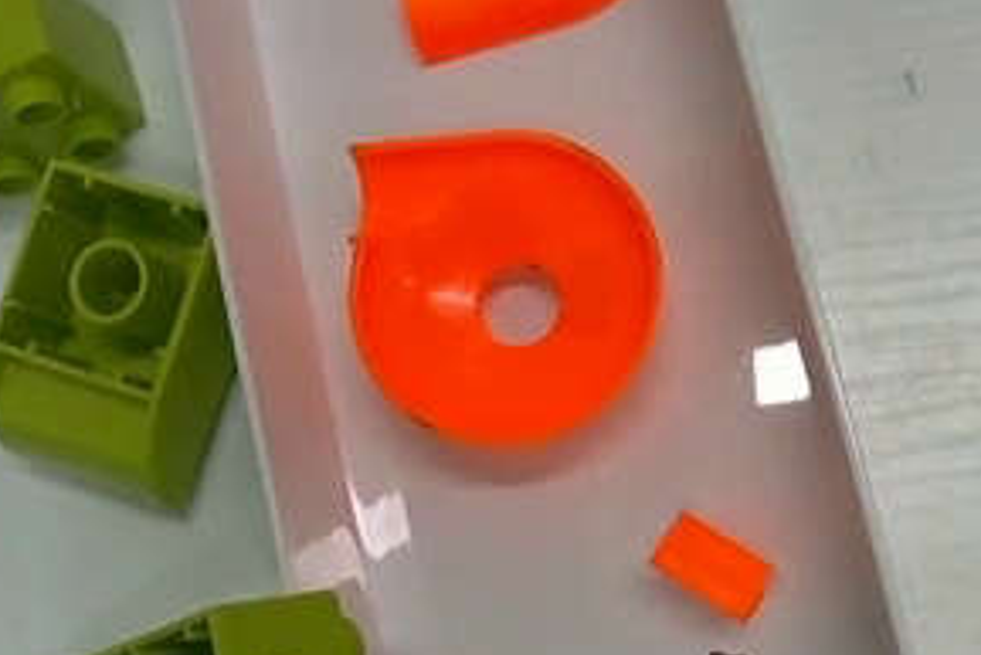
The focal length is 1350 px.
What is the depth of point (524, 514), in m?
0.213
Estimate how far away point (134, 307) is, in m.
0.204
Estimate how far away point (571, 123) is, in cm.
21.7
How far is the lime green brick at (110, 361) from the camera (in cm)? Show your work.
Physical span ≈ 4.6 cm
Endpoints: (75, 469), (167, 192)
Span in the image = √((167 − 75)² + (469 − 192)²) = 292 px
Depth = focal length × physical span ÷ span in the image = 1350 × 4.6 ÷ 292 = 21.3 cm
